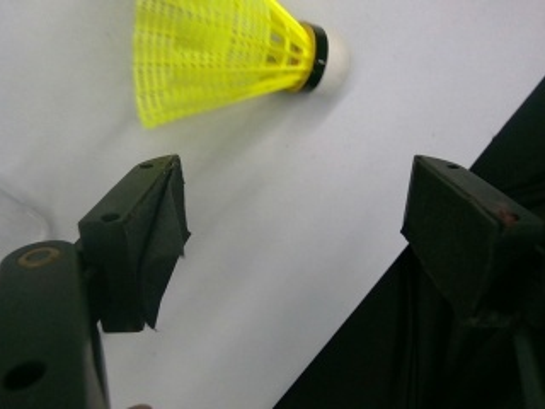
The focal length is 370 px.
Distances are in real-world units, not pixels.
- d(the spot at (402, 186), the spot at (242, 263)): 8.8 cm
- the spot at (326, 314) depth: 18.4 cm
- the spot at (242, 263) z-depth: 16.8 cm
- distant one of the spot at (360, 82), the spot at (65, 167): the spot at (360, 82)
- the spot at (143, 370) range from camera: 16.5 cm
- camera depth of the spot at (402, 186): 18.3 cm
